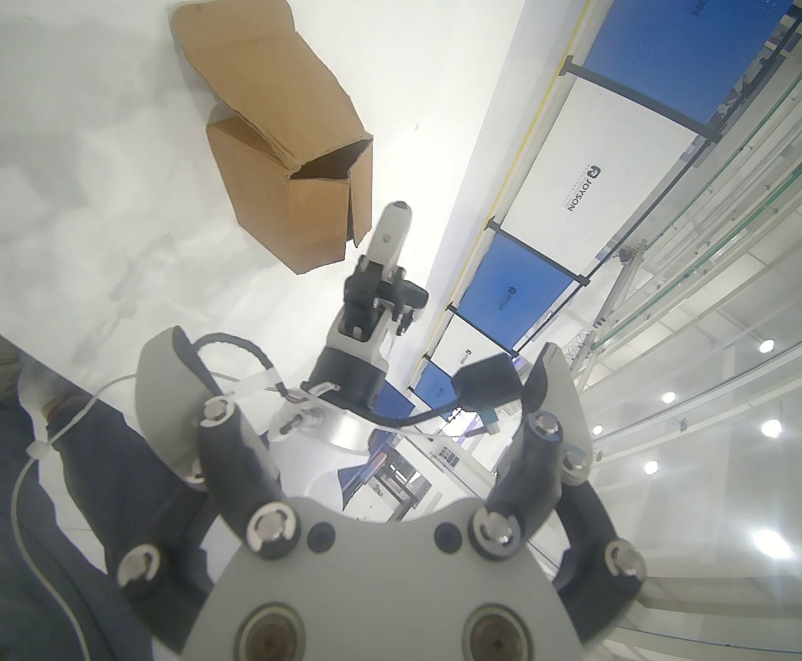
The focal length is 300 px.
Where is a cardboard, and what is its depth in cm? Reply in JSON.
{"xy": [293, 157], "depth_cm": 16.6}
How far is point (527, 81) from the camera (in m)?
1.965
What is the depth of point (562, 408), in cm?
9.3
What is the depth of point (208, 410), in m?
0.082
